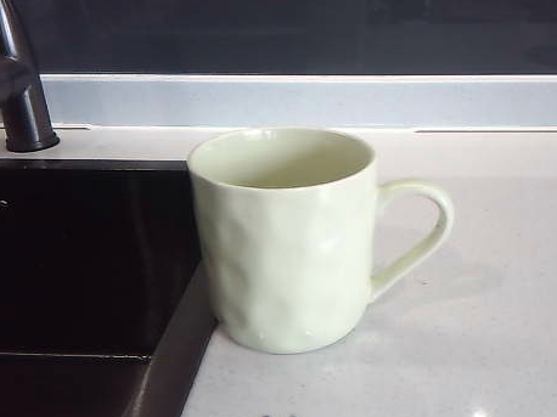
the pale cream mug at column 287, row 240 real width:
12 cm
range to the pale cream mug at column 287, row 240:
24 cm
